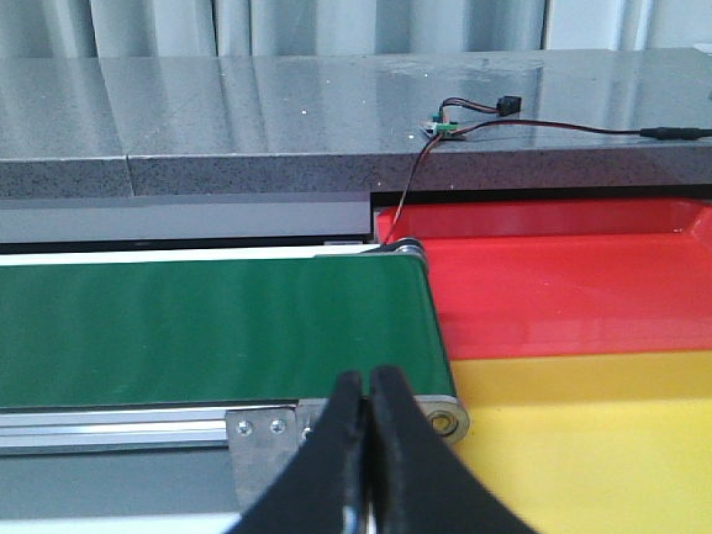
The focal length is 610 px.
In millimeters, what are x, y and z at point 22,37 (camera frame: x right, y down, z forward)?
(-577, -398, 1059)

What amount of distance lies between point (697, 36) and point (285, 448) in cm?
110.1

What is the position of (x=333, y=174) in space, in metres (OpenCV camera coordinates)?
(-0.021, -0.086, 0.560)

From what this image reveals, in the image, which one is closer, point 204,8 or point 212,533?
point 212,533

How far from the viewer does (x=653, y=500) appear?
314mm

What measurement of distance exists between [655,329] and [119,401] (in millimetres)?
371

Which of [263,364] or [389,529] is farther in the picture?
[263,364]

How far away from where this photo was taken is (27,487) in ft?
1.032

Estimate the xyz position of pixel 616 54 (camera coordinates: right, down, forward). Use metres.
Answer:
(0.425, -0.347, 0.987)

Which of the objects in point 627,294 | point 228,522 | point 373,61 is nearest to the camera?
point 228,522

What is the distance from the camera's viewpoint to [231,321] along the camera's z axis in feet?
1.163

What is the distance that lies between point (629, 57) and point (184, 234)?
2.549 feet

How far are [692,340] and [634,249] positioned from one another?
14.6 centimetres

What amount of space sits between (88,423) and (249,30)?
889 mm

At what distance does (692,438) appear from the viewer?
0.353 m

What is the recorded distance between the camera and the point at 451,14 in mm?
1026

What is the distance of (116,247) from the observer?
611mm

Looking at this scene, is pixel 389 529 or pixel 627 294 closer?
pixel 389 529

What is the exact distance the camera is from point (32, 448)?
0.976 feet

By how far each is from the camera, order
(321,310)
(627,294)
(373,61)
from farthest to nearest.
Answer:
(373,61), (627,294), (321,310)

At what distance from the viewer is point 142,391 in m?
0.300

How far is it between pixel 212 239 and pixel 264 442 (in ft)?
1.145

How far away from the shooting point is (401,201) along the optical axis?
1.869 ft
